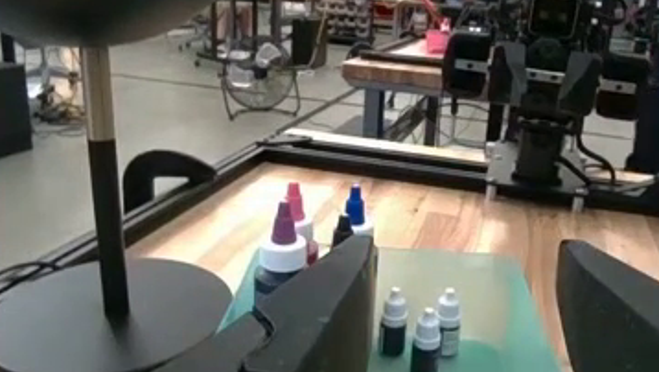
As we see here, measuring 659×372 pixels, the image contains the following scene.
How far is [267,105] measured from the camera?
508.5cm

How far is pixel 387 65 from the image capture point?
1.93 meters

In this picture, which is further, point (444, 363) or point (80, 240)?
point (80, 240)

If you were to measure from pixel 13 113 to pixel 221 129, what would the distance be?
1.25 meters

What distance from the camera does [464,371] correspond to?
15.98 inches

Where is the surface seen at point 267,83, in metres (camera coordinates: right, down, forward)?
(-0.522, -0.903, 5.376)

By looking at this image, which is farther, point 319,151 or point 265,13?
point 265,13

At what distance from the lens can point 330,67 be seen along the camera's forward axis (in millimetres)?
5748

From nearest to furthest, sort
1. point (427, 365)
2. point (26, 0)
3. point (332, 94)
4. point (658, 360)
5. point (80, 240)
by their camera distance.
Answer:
point (658, 360)
point (26, 0)
point (427, 365)
point (80, 240)
point (332, 94)

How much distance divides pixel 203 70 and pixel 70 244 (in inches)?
221.84

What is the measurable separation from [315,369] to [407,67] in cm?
190.0

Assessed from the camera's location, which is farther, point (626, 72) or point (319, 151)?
point (319, 151)

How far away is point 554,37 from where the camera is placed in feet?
1.79

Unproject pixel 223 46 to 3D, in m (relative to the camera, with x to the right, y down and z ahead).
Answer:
(-0.970, -1.310, 5.776)

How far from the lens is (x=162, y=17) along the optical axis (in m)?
0.33

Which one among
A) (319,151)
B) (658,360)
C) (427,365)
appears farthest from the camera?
(319,151)

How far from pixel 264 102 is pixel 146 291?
4761 millimetres

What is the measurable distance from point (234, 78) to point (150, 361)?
17.272ft

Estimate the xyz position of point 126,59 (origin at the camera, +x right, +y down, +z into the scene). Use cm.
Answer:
(-191.8, -121.7, 603.2)

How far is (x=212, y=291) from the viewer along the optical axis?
456 millimetres

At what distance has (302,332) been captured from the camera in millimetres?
72

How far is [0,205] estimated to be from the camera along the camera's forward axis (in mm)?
3147

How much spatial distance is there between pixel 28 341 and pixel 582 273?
0.39 meters
